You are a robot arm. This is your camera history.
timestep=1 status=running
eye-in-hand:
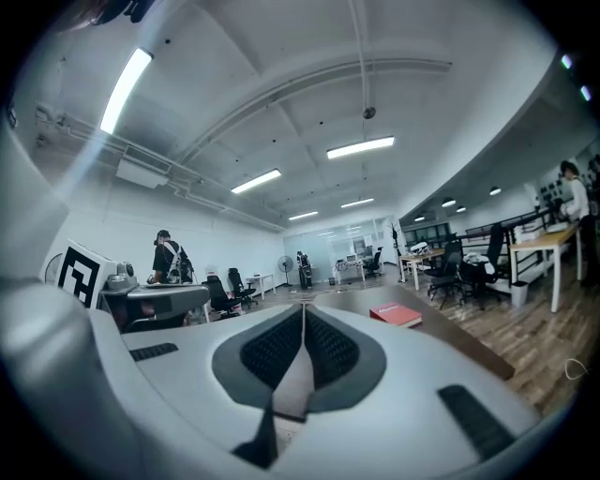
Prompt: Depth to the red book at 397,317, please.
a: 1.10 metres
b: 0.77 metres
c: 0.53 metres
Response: c

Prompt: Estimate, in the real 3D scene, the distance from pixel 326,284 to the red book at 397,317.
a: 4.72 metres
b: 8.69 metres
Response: a

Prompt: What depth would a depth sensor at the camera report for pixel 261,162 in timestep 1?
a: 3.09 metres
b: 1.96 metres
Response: a

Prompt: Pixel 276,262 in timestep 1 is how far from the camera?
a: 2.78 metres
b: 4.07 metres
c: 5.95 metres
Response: c

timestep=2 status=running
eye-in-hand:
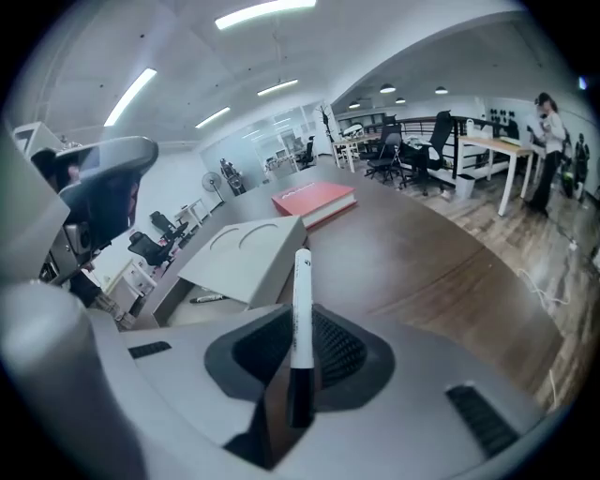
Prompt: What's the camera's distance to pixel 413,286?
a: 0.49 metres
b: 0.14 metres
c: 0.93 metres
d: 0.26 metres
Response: b

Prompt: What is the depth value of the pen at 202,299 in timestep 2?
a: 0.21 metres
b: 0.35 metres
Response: a

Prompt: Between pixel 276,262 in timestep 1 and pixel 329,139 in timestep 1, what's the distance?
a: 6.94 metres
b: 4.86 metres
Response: b

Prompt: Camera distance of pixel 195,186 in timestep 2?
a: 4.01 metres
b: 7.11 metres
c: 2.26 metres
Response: a

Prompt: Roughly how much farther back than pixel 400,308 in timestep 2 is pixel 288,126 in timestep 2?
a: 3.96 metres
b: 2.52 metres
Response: a

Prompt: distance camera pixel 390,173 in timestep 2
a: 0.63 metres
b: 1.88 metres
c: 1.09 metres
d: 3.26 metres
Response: b

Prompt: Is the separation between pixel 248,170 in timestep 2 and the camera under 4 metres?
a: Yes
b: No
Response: b

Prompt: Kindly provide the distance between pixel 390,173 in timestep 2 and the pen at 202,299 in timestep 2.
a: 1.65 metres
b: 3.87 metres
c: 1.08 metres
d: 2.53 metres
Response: d

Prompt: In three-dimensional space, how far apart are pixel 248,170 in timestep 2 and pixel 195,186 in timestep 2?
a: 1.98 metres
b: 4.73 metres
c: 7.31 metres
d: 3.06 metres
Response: a

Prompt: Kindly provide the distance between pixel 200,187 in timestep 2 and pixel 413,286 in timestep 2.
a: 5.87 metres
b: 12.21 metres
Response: a

